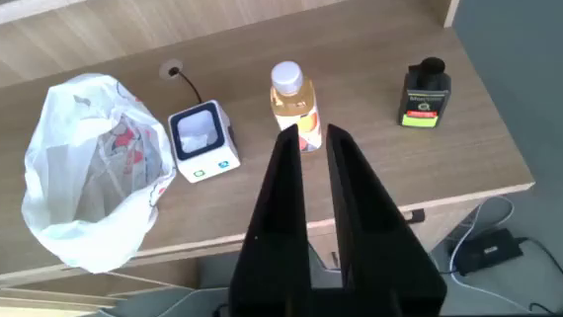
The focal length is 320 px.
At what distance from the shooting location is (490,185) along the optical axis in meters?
0.49

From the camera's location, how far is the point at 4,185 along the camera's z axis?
2.178 ft

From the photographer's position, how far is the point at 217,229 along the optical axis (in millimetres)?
534

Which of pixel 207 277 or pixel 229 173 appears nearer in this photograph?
pixel 229 173

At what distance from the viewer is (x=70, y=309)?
1043 millimetres

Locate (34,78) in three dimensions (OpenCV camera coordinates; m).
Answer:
(-0.609, -0.197, 0.782)

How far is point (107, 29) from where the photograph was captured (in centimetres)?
68.0

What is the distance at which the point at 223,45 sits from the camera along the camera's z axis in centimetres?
75.4

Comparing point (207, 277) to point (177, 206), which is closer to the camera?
point (177, 206)

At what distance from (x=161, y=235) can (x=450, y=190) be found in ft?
1.57

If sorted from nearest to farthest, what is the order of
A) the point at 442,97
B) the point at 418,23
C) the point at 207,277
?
the point at 442,97 → the point at 418,23 → the point at 207,277

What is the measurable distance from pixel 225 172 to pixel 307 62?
293 millimetres

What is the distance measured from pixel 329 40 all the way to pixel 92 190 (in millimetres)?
565

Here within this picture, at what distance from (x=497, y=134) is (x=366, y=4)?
0.41 metres

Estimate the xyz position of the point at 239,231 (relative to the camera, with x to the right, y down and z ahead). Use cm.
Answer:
(-6.8, 11.9, 52.6)

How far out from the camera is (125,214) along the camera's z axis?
19.59 inches

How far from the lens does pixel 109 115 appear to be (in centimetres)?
62.2
